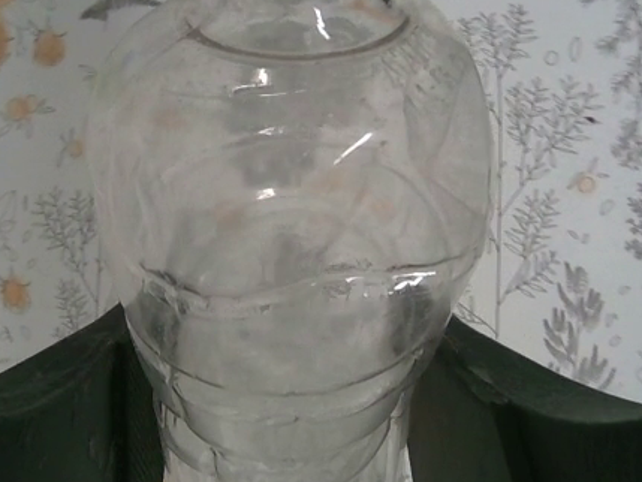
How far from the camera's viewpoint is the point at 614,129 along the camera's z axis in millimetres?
284

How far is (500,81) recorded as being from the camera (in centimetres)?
28.7

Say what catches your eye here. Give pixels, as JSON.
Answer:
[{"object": "colourless bottle", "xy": [286, 199]}]

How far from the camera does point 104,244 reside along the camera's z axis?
1.033 ft

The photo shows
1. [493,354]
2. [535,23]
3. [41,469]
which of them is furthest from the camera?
[535,23]

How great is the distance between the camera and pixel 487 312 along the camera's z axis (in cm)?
29.7

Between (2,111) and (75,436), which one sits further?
(2,111)

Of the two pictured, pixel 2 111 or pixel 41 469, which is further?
pixel 2 111

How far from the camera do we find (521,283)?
294 mm

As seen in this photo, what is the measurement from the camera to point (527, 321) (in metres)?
0.295

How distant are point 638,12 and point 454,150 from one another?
10.5 cm

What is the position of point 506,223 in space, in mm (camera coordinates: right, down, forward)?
(90, -9, 292)

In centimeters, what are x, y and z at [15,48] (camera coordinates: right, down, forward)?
(-17.1, -10.8, 31.1)

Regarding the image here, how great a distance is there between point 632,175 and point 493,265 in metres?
0.077

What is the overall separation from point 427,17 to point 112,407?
0.252 metres

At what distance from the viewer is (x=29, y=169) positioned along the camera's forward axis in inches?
12.44

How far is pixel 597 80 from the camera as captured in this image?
0.283 m

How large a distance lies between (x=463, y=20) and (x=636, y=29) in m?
0.079
